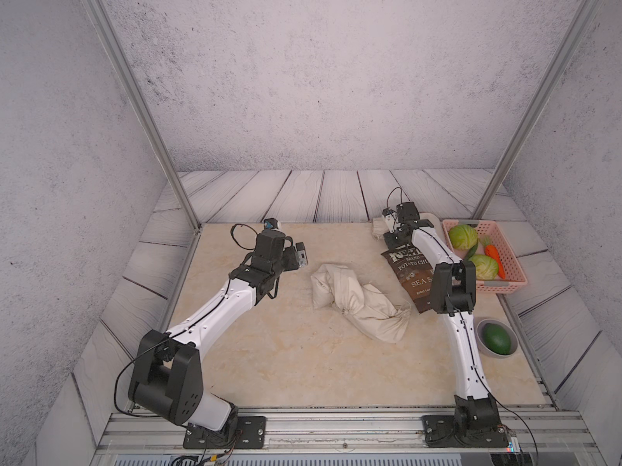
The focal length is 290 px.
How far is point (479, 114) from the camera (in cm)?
92.5
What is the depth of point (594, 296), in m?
0.727
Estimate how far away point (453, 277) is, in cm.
74.9
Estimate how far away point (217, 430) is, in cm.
62.2
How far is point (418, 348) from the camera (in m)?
0.891
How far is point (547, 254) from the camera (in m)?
0.875
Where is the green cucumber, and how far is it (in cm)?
(471, 251), 111.7 cm
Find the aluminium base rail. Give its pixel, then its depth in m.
(302, 428), 0.762 m
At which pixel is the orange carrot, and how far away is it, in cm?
(491, 250), 110.1 cm
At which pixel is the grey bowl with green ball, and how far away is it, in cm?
(497, 338), 84.8 cm
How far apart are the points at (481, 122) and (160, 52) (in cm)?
97.5
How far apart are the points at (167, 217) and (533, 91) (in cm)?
125.7
